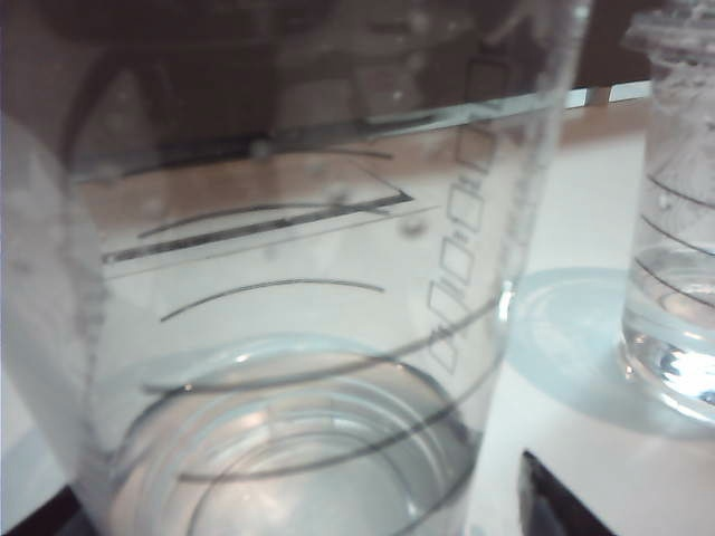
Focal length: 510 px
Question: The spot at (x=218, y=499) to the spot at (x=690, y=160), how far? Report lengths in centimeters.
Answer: 14.8 centimeters

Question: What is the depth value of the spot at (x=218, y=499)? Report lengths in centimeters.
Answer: 12.9 centimeters

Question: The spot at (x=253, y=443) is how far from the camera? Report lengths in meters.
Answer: 0.144 meters

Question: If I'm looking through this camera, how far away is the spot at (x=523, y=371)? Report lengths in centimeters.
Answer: 17.0 centimeters

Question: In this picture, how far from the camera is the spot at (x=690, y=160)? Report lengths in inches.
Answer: 5.1 inches

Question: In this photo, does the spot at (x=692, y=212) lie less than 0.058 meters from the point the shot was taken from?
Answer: no

